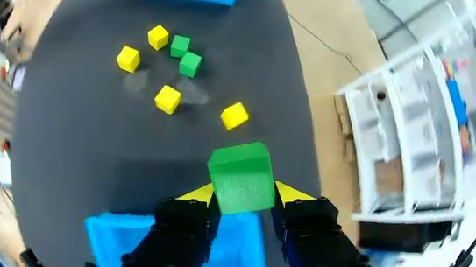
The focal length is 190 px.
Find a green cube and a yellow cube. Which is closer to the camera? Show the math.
Green cube: pixel (240, 169), depth ≈ 10.9 cm
Yellow cube: pixel (168, 99), depth ≈ 26.0 cm
Compare the depths: 10.9 < 26.0
Closer to the camera: green cube
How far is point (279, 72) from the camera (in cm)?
39.1
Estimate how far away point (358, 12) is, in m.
2.463
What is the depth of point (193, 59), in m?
0.296
